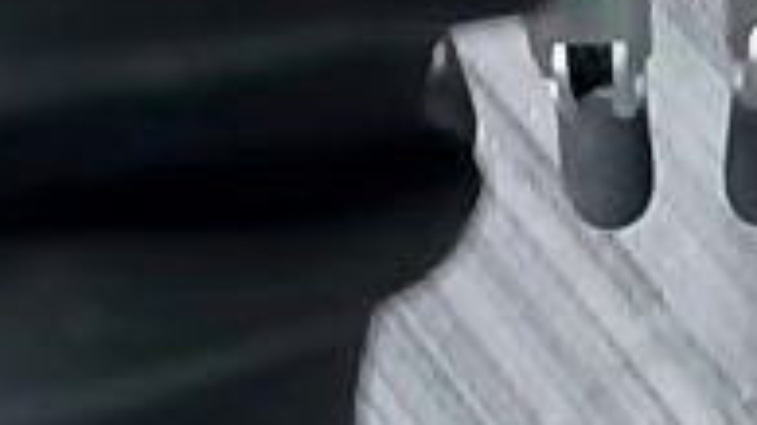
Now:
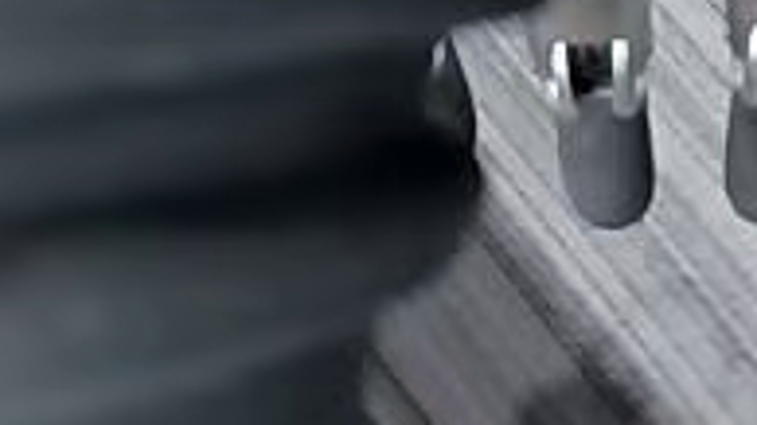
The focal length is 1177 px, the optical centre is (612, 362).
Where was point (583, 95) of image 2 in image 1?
on the gripper
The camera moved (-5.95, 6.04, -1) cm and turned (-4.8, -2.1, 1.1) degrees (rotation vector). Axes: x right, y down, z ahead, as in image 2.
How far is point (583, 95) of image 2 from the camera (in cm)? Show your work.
Match in image 1: it moves with the camera, so can't triangulate
Depth ≈ 16.2 cm
